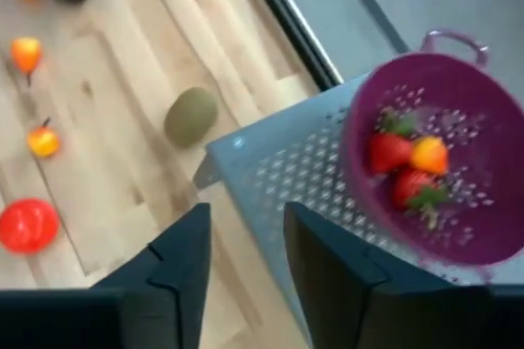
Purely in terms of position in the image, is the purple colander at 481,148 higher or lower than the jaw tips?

higher

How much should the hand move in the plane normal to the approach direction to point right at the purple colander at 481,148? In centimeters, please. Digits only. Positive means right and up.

[+20.0, -3.1]

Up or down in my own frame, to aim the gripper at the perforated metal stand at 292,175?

down

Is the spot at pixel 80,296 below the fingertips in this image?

yes

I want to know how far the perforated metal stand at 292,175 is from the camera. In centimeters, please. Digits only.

27.7

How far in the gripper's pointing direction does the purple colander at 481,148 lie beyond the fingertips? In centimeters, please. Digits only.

16.7

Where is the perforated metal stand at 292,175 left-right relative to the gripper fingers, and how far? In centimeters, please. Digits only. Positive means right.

+4.6

